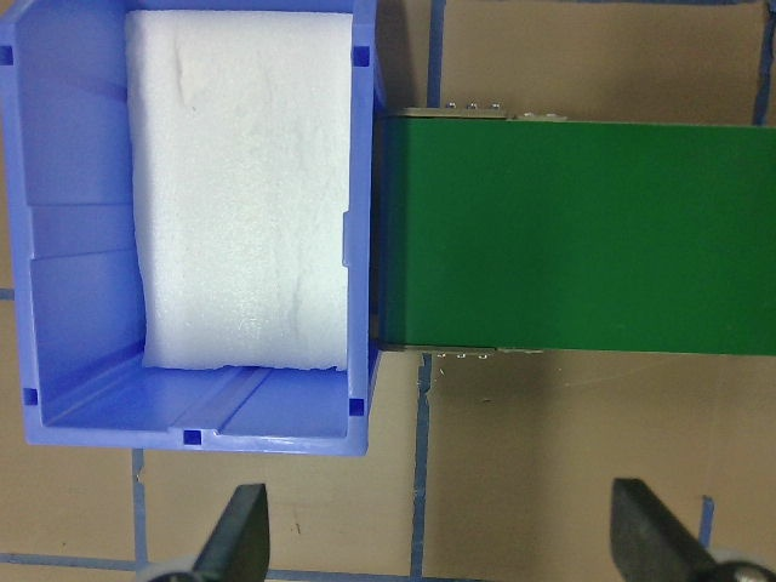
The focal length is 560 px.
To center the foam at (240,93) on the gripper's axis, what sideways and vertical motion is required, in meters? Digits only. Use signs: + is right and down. -0.119, -0.172
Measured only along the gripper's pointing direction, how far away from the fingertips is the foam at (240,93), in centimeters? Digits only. 25.3
